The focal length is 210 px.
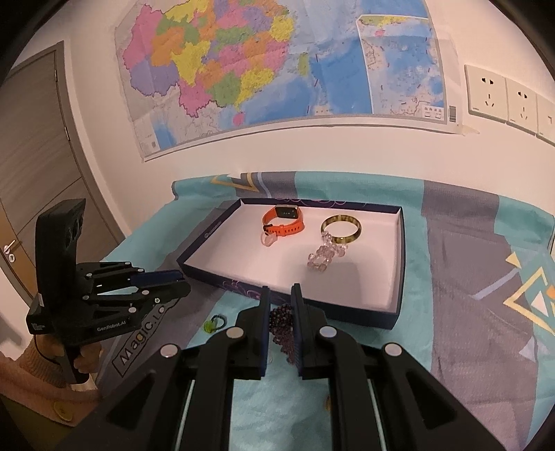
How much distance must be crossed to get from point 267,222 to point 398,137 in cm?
27.9

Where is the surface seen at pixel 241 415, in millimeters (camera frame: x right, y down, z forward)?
(-34, 159, 142)

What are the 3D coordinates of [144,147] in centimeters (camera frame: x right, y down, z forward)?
(-50.0, -34.3, 62.0)

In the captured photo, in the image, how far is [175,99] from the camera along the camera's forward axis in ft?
1.42

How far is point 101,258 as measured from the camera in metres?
1.07

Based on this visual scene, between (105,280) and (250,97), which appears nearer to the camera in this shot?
(105,280)

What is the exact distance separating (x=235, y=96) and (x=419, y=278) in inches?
18.56

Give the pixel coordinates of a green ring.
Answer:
(212, 325)

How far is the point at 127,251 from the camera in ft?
1.38

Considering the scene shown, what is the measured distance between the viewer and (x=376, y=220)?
1.015 ft

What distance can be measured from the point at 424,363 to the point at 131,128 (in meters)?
0.99

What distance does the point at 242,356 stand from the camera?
0.07 meters

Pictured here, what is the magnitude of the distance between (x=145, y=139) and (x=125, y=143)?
0.649 ft

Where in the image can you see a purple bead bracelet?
(281,329)

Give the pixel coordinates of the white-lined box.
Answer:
(399, 263)

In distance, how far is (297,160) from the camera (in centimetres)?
41.7

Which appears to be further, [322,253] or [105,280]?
[322,253]

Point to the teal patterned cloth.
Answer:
[468,278]

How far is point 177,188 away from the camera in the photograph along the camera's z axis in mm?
617

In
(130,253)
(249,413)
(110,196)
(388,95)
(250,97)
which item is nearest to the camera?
(249,413)

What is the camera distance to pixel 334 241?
0.29 m
